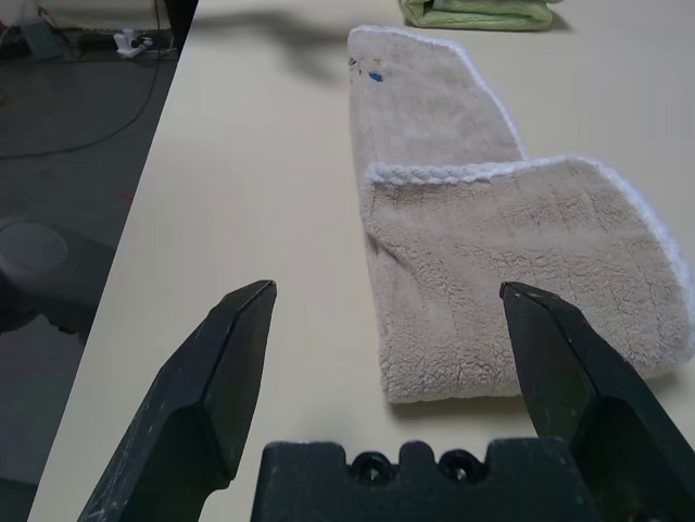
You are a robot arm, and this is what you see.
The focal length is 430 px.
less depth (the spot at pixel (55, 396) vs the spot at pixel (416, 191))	the spot at pixel (416, 191)
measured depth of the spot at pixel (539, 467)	2.4 in
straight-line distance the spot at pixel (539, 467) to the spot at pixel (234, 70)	16.9 in
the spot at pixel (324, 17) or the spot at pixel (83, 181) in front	the spot at pixel (324, 17)
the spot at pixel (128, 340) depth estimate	8.2 in
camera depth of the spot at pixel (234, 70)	16.1 in
